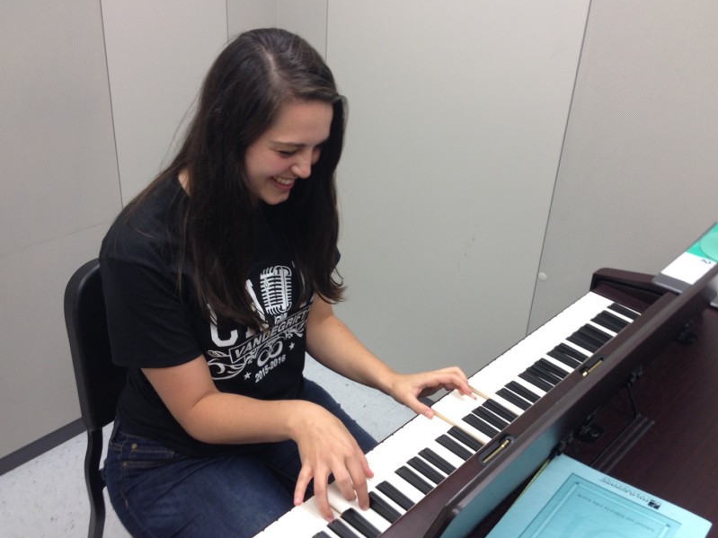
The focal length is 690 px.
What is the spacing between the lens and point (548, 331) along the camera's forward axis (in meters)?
1.35

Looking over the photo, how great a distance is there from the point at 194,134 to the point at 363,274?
1260mm

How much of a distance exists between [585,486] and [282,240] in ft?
2.10

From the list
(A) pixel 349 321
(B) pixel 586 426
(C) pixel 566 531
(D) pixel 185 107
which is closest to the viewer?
(C) pixel 566 531

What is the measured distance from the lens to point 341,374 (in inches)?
54.3

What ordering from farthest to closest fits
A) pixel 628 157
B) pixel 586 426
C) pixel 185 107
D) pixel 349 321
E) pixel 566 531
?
1. pixel 349 321
2. pixel 185 107
3. pixel 628 157
4. pixel 586 426
5. pixel 566 531

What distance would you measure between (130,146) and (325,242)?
89cm

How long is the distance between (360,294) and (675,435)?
135 cm

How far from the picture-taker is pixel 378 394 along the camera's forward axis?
2308 millimetres

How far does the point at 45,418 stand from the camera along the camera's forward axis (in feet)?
6.47

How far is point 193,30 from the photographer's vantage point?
1.95m

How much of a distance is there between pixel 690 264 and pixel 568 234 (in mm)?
406

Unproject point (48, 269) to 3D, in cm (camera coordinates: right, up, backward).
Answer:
(-82, 0, -182)

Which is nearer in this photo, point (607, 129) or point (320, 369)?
point (607, 129)

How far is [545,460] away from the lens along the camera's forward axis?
92 centimetres

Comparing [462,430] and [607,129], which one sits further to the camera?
[607,129]

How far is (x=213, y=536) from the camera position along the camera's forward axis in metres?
1.08

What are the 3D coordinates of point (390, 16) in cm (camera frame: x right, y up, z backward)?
(9, 69, -189)

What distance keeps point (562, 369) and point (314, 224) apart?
52 centimetres

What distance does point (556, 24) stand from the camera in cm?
160

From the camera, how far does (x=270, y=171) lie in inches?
42.5

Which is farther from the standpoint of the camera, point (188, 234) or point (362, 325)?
point (362, 325)

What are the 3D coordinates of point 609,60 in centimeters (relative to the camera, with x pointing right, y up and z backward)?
(56, 46, -154)
